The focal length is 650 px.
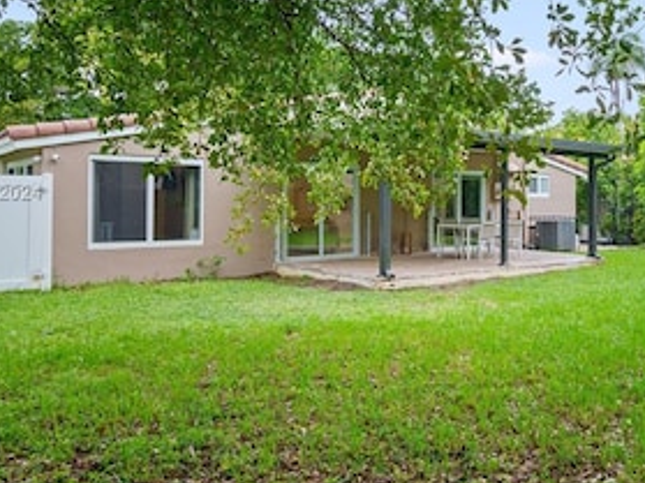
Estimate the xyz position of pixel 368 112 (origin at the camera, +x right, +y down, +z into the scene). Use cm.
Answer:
(32, -83, 414)

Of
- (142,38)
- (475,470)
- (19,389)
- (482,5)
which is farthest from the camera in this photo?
(19,389)

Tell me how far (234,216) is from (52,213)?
2511mm

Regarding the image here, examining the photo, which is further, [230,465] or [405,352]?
[405,352]

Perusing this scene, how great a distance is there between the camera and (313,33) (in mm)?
4230

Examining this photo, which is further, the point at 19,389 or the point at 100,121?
the point at 19,389

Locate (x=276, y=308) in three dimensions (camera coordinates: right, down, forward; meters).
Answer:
(-0.48, 0.82, 8.64)

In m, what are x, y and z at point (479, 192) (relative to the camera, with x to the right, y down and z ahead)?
(3.79, -1.16, 15.09)

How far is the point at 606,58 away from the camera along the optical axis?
7.06 ft

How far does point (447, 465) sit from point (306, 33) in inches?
106

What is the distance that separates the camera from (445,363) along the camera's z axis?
5.58m

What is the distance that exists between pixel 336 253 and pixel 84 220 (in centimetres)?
482

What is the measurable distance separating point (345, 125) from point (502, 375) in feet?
7.89

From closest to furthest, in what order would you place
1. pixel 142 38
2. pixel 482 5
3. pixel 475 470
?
pixel 482 5 < pixel 475 470 < pixel 142 38

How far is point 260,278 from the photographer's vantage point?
39.4 ft

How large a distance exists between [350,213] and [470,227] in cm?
258

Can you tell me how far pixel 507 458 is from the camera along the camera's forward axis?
370 cm

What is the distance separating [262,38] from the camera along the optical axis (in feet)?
13.0

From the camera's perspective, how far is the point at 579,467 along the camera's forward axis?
3493 mm

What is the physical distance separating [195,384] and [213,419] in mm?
791

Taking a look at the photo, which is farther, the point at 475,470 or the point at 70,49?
the point at 70,49

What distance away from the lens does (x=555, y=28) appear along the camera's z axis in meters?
2.37

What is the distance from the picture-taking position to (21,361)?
6401mm
